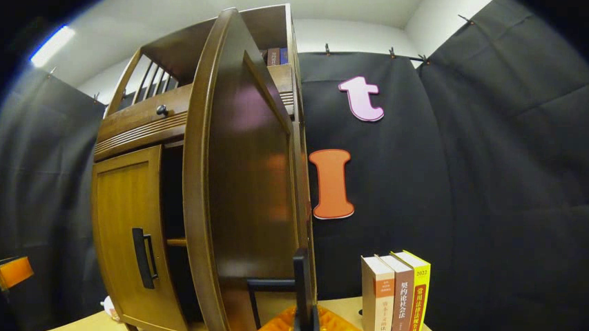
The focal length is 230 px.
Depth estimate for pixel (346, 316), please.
About 56.3 centimeters from the camera.
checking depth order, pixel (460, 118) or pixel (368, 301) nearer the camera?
It looks like pixel (368, 301) is nearer.
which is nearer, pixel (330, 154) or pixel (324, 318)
That's pixel (324, 318).
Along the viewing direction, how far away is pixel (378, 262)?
About 43.7 centimeters from the camera.
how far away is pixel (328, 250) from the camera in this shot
Maybe 81.6 centimeters.
